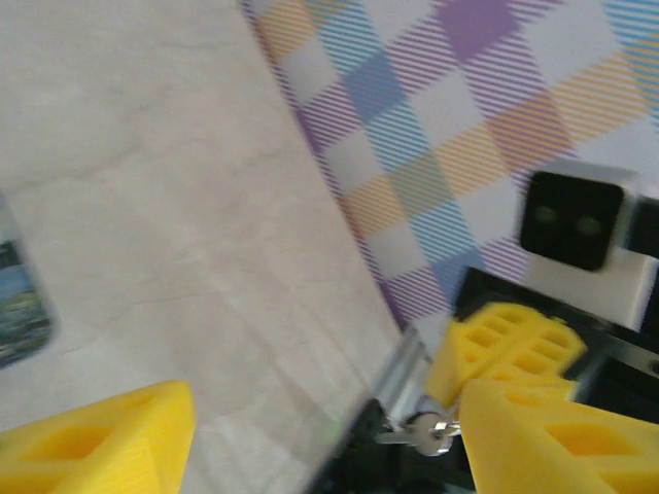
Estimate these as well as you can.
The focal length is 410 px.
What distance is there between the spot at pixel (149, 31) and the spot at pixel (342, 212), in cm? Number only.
37.4

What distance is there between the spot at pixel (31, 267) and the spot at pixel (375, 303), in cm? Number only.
48.4

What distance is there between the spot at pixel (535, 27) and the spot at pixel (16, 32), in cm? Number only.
59.5

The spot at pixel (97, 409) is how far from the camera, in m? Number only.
0.075

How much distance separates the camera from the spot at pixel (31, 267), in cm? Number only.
29.3

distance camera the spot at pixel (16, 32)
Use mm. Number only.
346

